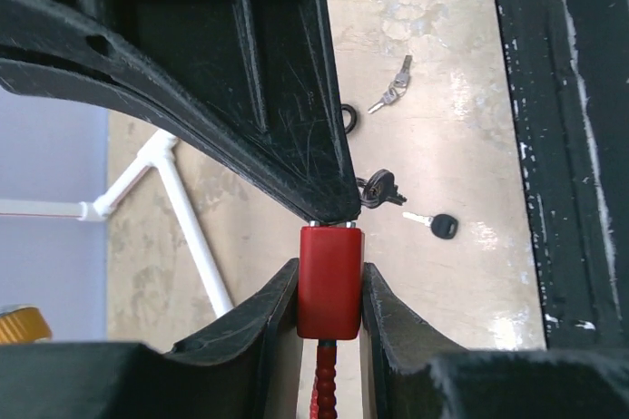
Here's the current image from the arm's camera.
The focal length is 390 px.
The red padlock at pixel x=329, y=244 length, in metres? No need to be exact. Reply in plain English.
Answer: around 0.03m
Confirm or deny: the red padlock at pixel x=329, y=244 is wider than 0.03m.
Answer: no
Tell me how far into the scene the small silver key at pixel x=391, y=94 sits, measured from the camera. Answer in metres. No need to be exact. Reply in plain English.
Answer: 0.47m or so.
